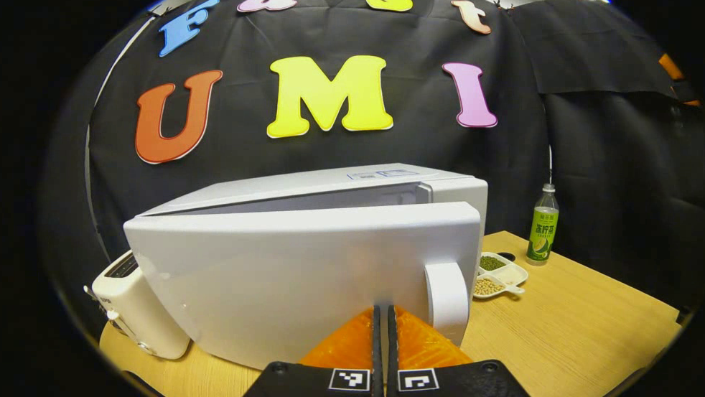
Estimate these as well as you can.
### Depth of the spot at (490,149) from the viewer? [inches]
The distance from the camera to the spot at (490,149) is 25.5 inches.

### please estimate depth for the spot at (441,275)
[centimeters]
The spot at (441,275) sits 11.7 centimeters from the camera.

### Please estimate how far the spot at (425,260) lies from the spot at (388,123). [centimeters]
The distance separating the spot at (425,260) and the spot at (388,123) is roughly 56.3 centimeters.

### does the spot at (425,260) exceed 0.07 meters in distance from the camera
Yes.

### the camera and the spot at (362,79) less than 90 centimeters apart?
Yes.

